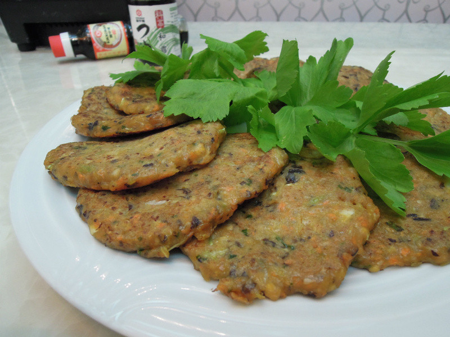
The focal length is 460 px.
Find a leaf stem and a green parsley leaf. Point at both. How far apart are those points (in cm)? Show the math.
Leaf stem: pixel (382, 140), depth ≈ 25.7 cm
Green parsley leaf: pixel (212, 99), depth ≈ 26.0 cm
Offset across the image ≈ 9.7 cm
Depth offset = 26.0 - 25.7 = 0.3 cm
Distance = sqrt(offset across the image^2 + depth offset^2) = sqrt(9.7^2 + 0.3^2) = 9.7 cm
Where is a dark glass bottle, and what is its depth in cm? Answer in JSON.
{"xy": [94, 41], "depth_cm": 53.2}
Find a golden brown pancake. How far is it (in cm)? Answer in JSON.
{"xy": [181, 201], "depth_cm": 22.8}
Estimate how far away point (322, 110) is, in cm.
26.1
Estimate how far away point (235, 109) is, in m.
0.272
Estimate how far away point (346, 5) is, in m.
0.754
